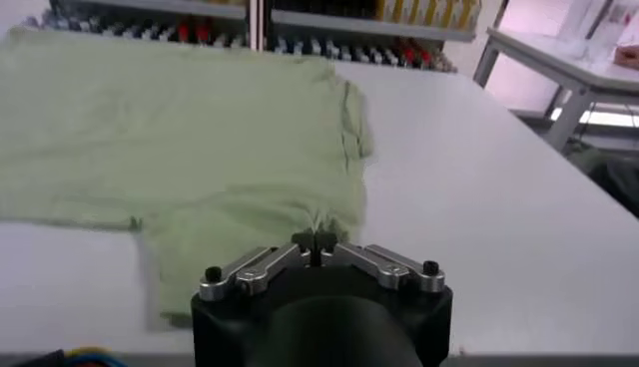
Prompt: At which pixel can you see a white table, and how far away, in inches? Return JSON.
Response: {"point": [479, 200], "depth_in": 14}

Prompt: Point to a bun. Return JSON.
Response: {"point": null}

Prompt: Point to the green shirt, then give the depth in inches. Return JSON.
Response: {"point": [201, 130], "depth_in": 15}

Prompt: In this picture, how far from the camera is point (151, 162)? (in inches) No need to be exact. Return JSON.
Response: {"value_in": 13}

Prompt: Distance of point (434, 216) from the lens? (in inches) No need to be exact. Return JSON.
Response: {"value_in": 12}

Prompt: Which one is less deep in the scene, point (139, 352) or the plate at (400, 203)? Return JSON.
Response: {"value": null}

